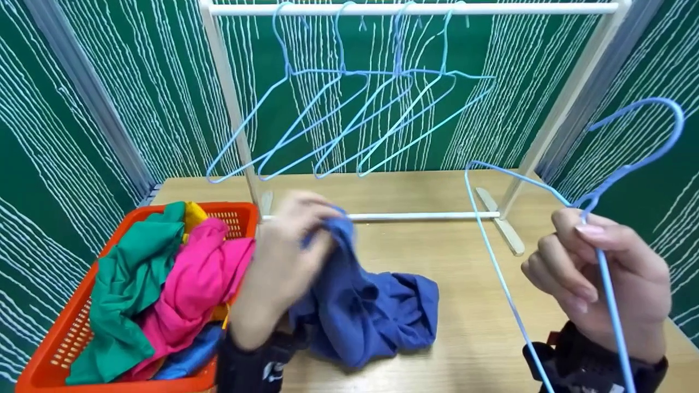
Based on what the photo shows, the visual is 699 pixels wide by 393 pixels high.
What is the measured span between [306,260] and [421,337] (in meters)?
0.30

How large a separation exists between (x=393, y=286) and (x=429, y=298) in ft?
0.21

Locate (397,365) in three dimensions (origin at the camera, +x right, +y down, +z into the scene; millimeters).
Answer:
(103, 277, 479)

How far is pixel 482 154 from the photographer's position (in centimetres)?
86.0

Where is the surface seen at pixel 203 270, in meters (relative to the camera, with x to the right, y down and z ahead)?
(-0.199, 0.108, 0.433)

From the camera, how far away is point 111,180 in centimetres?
75.9

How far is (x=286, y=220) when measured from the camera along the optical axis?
0.950ft

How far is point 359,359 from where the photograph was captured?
452mm

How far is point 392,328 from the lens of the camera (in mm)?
476

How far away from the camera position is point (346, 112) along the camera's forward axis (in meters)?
0.75

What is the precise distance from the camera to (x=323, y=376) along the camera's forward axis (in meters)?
0.46

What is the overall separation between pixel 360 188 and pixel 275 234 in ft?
1.89

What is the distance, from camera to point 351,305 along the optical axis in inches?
19.32

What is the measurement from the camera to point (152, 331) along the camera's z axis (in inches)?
16.72

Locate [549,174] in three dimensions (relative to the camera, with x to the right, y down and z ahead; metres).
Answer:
(0.656, -0.075, 0.884)
